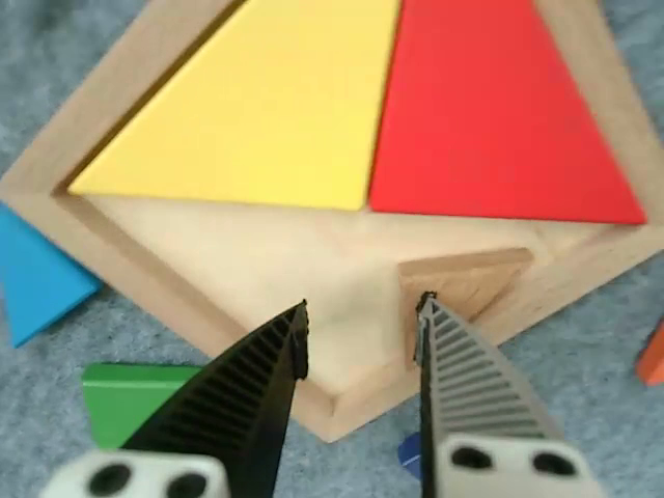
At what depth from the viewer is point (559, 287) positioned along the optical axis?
12.2cm

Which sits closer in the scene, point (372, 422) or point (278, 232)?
point (278, 232)

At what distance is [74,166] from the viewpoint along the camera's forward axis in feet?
0.34

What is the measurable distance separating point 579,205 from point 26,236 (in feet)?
0.43

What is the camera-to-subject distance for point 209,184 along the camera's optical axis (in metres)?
0.10

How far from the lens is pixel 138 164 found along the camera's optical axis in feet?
0.34

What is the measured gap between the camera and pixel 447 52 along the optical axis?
0.302ft

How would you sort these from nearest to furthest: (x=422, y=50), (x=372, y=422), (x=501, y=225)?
(x=422, y=50)
(x=501, y=225)
(x=372, y=422)

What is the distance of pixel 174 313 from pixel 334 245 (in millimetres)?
46

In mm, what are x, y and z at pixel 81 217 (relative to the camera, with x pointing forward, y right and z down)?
(110, -59, -8)

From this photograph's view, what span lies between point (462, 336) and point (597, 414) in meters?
0.09

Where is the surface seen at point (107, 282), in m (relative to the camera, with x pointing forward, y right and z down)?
(0.128, -0.061, 0.009)

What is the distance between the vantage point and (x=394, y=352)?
14.1 centimetres

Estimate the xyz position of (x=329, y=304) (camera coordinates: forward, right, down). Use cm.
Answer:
(13.1, -0.1, 1.5)

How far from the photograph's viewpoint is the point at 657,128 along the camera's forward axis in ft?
0.36

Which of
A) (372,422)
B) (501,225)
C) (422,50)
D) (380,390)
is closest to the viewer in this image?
(422,50)

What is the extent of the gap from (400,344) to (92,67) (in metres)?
0.11

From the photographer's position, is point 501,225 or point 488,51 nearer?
point 488,51

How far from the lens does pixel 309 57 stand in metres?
0.09

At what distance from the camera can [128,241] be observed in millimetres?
116

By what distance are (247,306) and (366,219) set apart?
0.138ft

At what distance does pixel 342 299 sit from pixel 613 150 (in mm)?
74
